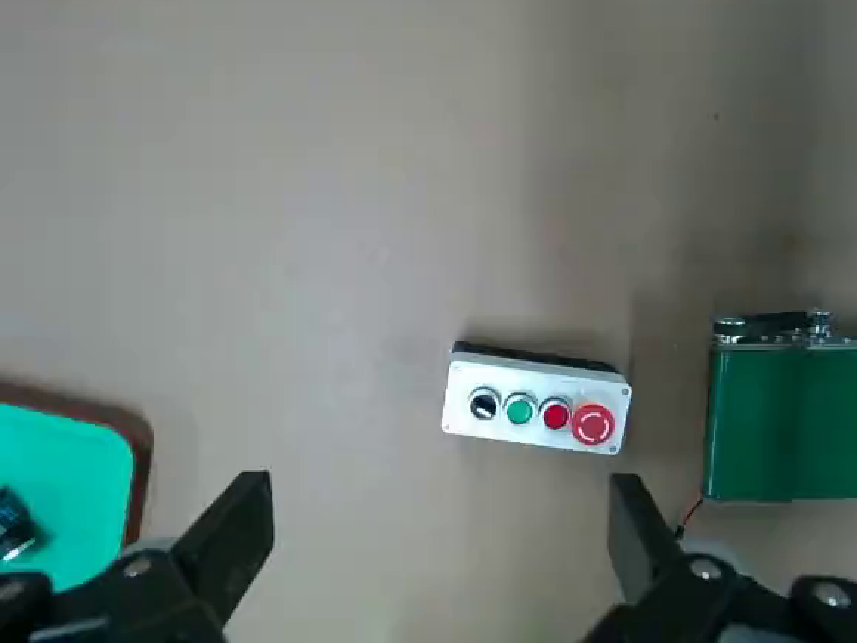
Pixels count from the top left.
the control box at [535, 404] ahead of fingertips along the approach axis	0.36 meters
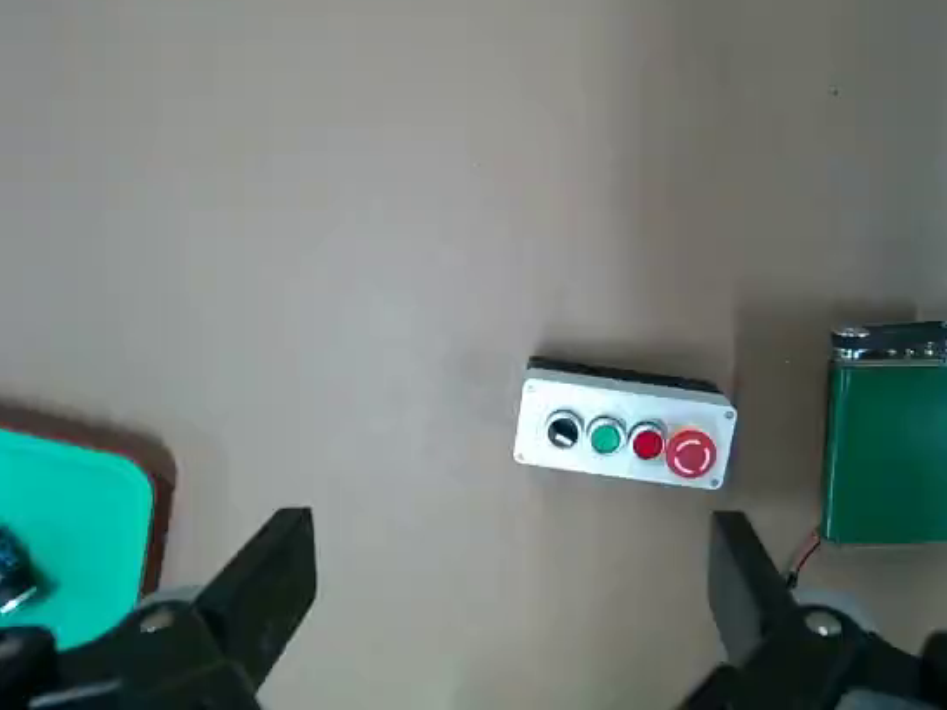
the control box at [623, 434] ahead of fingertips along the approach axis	0.36 meters
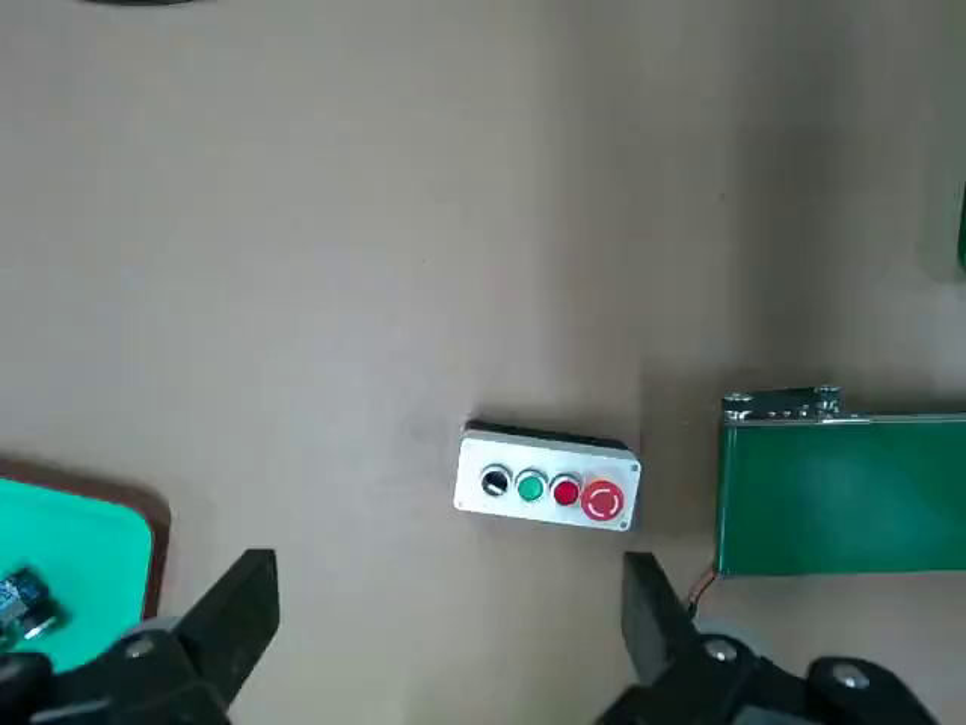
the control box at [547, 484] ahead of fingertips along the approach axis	0.38 meters
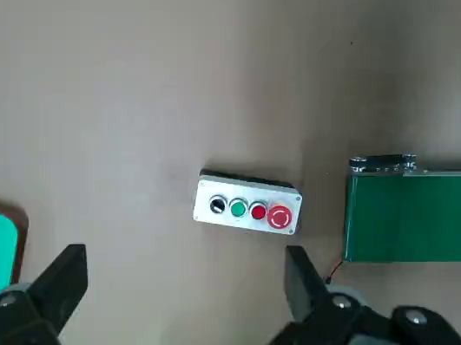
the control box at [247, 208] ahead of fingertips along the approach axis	0.38 meters
